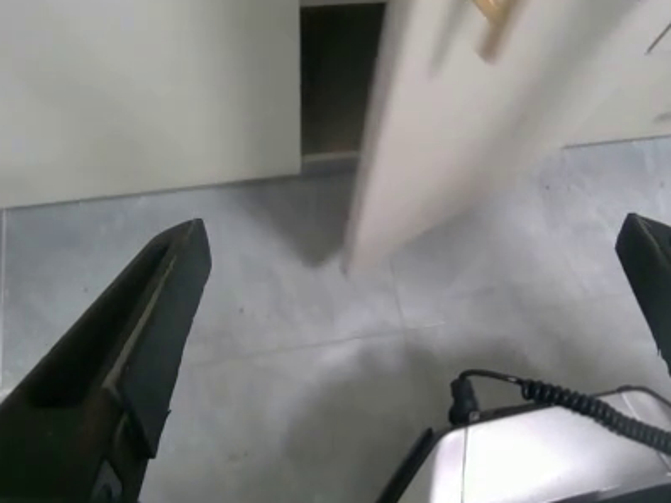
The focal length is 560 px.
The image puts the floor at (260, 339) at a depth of 799 millimeters.
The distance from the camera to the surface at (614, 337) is 825 millimeters.
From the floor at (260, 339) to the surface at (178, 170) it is 260 millimeters.
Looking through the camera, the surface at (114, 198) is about 857 millimeters away.
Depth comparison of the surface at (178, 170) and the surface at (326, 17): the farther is the surface at (326, 17).
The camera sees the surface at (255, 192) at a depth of 879 millimeters.
